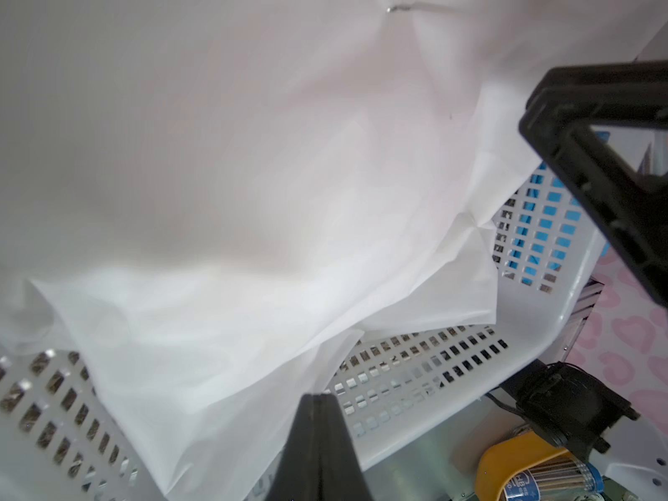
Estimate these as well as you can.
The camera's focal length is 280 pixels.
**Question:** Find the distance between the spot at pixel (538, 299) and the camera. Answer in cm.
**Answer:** 26cm.

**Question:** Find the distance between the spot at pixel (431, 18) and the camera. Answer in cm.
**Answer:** 11cm.

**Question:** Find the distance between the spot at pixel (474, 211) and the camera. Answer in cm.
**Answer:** 23cm.

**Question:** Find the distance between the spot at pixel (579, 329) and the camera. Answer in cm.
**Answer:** 60cm.

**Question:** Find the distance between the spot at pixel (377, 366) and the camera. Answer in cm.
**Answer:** 24cm.

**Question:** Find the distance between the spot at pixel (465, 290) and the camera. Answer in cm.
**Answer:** 24cm.

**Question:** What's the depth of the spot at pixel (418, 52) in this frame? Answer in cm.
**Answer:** 12cm.

